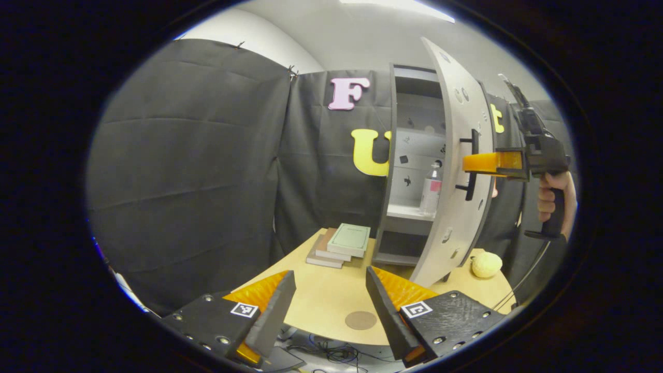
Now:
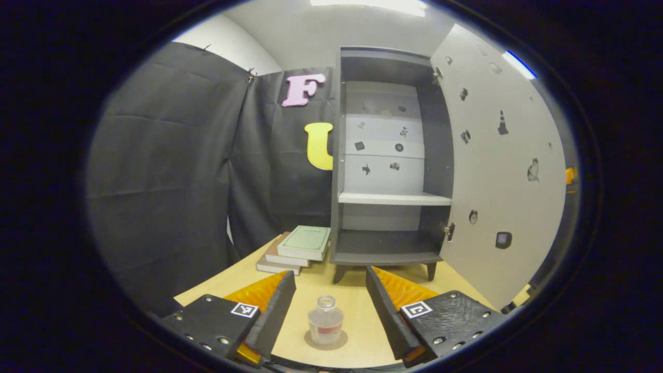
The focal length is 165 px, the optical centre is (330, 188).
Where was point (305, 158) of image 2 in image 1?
[351, 162]
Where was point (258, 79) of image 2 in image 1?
[301, 78]
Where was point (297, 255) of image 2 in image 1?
[342, 252]
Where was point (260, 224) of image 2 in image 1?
[305, 218]
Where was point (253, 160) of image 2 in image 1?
[301, 161]
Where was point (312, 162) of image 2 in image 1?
[358, 167]
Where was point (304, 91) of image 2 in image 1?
[350, 95]
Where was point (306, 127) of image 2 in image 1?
[353, 133]
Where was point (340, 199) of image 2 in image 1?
[388, 213]
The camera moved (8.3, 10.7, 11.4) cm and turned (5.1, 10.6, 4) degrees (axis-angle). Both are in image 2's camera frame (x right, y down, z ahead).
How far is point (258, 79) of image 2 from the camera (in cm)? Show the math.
Match in image 1: (301, 78)
Lens distortion: too large to triangulate
Depth by eye ≈ 102.2 cm
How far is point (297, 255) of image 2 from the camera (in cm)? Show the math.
Match in image 1: (342, 252)
Lens distortion: too large to triangulate
Depth by eye ≈ 57.4 cm
